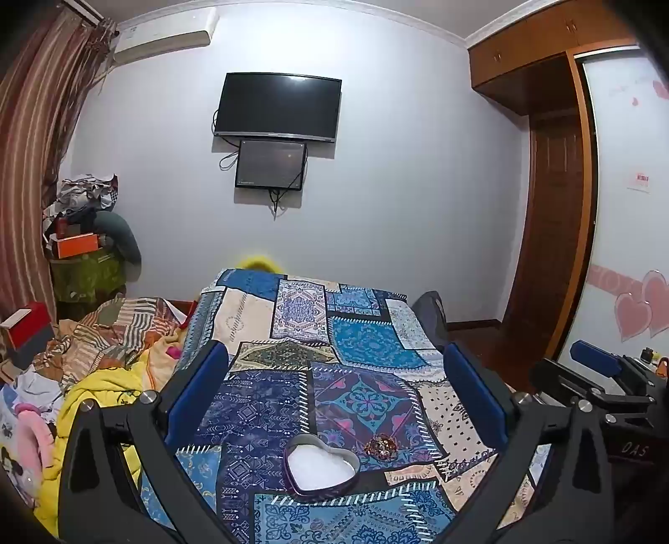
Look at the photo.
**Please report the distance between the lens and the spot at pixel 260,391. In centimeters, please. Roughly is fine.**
39

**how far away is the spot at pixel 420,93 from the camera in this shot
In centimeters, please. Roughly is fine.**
143

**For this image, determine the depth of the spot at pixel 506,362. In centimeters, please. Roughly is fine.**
154

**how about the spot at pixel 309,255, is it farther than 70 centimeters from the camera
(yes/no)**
yes

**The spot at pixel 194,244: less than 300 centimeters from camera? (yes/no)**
yes

